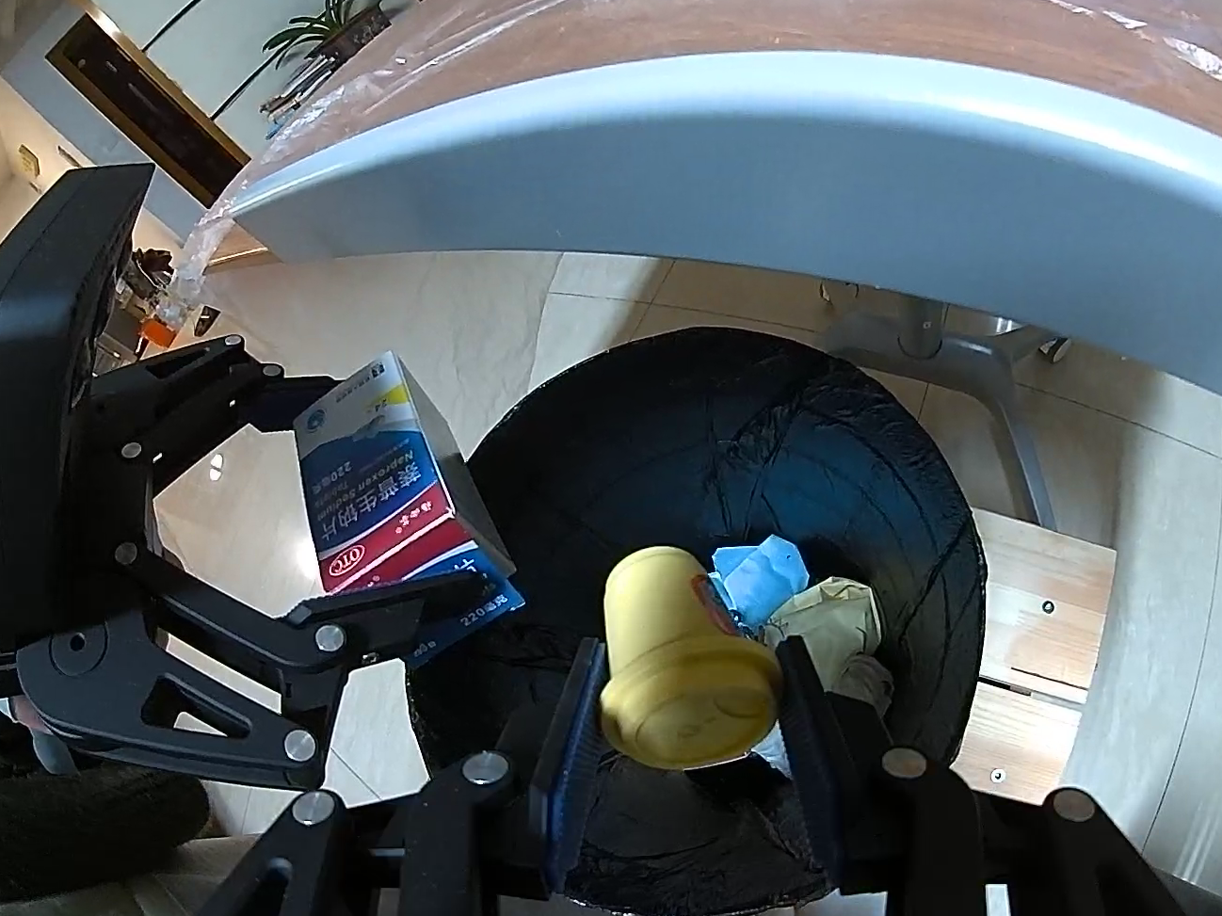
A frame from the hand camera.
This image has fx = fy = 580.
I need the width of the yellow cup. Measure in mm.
I'd estimate 32 millimeters.
